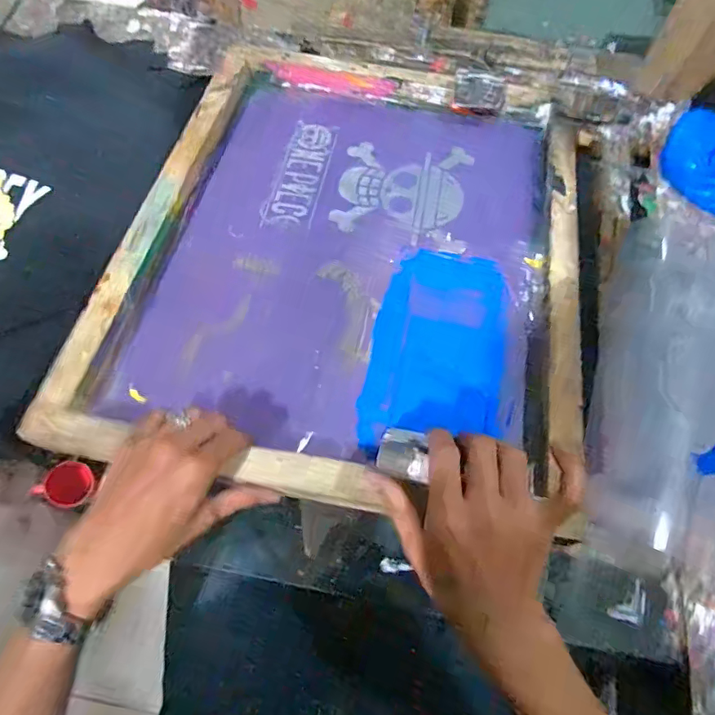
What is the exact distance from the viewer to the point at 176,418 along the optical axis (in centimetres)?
39.4

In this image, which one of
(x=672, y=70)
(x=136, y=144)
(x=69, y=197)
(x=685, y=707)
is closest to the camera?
(x=685, y=707)

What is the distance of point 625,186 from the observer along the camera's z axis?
65.0 cm

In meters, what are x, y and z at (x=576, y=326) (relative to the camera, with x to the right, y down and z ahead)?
(0.208, -0.031, 0.477)

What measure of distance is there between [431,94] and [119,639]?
1.117 m

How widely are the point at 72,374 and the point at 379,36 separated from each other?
0.642 metres

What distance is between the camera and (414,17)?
0.702 m

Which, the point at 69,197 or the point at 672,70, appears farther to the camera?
the point at 672,70

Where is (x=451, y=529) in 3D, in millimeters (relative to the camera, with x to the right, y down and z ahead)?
(60, 107, 324)

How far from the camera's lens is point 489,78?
0.607 m

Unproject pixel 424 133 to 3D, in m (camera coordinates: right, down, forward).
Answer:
(0.087, -0.290, 0.636)

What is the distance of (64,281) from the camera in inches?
24.51

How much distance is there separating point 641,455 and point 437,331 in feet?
0.796

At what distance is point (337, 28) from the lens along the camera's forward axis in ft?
2.423

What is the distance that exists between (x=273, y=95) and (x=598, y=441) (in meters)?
0.566

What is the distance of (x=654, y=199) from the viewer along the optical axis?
0.632m

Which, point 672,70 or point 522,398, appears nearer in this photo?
point 522,398

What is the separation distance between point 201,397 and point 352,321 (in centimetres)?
16.5

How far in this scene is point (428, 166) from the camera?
61.1 centimetres

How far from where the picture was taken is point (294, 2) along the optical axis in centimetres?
72.7

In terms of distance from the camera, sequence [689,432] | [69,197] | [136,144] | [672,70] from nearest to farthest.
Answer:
[689,432], [69,197], [136,144], [672,70]

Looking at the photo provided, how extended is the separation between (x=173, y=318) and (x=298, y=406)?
0.494ft

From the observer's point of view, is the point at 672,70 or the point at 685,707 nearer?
the point at 685,707
